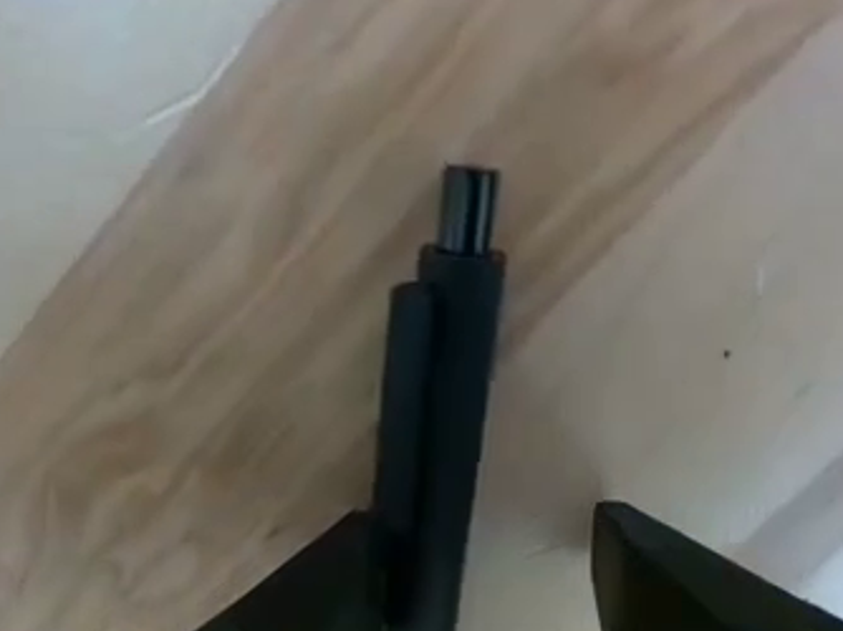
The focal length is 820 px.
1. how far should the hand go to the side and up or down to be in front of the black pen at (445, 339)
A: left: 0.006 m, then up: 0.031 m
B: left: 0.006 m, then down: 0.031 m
A
